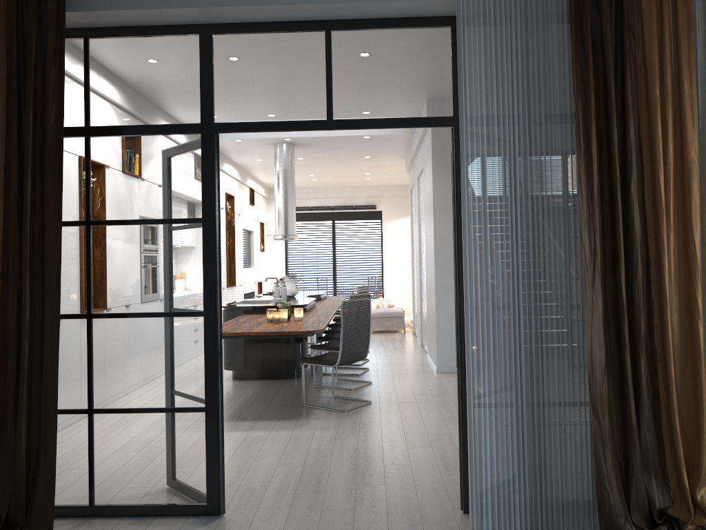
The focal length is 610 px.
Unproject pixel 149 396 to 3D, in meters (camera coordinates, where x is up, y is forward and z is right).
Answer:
(-0.81, 3.36, -1.12)

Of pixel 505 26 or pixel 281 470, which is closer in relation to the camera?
pixel 505 26

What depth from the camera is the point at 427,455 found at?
14.1ft

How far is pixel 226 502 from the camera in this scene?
3524mm

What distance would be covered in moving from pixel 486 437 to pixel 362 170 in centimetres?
1046

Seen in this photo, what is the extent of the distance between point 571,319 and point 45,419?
8.56ft

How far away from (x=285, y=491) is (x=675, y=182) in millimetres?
2758

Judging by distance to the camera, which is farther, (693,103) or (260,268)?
(260,268)

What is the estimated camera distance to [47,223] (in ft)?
9.89

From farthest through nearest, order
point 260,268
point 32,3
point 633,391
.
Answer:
point 260,268 → point 32,3 → point 633,391

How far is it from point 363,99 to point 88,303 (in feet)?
6.19

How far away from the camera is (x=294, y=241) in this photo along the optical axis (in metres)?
16.1

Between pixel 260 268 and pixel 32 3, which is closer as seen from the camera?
pixel 32 3

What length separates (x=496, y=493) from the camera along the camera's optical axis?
3035 mm

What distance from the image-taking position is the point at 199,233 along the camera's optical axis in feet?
11.1

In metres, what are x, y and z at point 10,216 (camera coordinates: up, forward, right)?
(0.16, 3.07, -1.72)

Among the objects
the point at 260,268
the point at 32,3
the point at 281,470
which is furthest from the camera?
the point at 260,268

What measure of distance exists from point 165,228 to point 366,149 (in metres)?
7.65

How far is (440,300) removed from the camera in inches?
295

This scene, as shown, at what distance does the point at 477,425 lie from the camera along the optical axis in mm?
3037

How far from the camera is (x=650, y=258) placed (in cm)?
300

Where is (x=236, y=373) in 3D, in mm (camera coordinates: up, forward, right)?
(-1477, 7284, -1393)

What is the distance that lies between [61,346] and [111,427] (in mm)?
526
